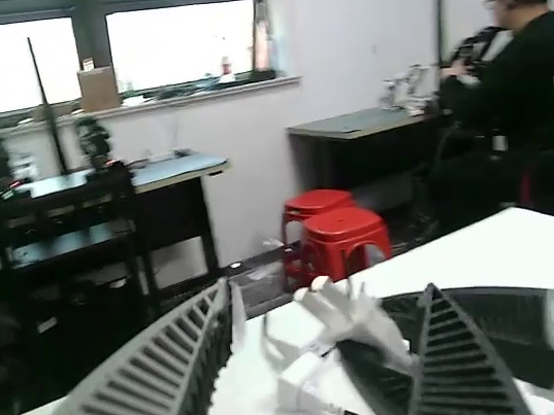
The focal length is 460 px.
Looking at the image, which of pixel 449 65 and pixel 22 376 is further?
pixel 449 65

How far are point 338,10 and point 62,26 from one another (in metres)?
1.358

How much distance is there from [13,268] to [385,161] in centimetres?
188.0

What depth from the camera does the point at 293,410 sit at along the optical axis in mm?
405

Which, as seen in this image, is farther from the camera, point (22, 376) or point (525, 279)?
point (22, 376)

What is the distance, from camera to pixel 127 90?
7.008 ft

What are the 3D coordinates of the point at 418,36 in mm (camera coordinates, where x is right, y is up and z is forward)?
(812, 986, 2712)

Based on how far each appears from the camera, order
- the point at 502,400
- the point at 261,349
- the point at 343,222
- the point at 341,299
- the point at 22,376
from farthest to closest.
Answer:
1. the point at 343,222
2. the point at 22,376
3. the point at 261,349
4. the point at 341,299
5. the point at 502,400

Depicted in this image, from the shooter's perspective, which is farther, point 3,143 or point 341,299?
point 3,143

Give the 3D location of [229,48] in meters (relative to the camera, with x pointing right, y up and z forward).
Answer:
(-0.239, 0.800, 2.332)

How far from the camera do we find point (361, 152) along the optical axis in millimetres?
2428

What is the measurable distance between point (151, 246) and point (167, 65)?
2.885 feet

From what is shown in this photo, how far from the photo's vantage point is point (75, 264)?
164.4 cm

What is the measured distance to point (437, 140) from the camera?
225.2 centimetres

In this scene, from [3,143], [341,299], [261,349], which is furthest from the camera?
[3,143]

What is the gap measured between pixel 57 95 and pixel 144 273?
1151 millimetres

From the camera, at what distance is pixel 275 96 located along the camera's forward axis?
93.13 inches

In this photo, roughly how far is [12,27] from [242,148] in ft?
3.692

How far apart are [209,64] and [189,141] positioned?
423 mm

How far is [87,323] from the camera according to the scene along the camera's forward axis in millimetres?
1534

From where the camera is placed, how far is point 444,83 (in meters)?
2.098

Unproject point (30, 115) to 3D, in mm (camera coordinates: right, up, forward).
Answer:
(-1059, 394, 1969)

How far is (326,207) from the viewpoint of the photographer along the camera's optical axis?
6.439 feet
